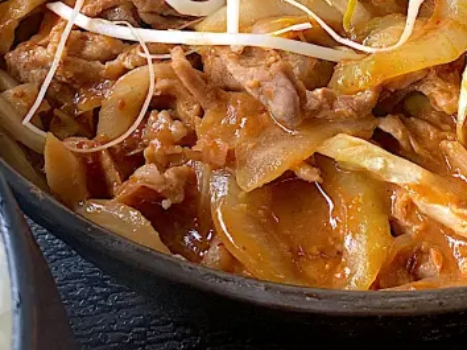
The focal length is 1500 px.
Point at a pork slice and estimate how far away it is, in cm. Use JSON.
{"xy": [284, 83], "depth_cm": 28.7}
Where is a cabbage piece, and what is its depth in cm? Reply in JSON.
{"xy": [421, 190], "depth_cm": 28.5}
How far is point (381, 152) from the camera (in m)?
0.29
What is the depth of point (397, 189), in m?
0.29
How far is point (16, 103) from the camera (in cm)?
30.1
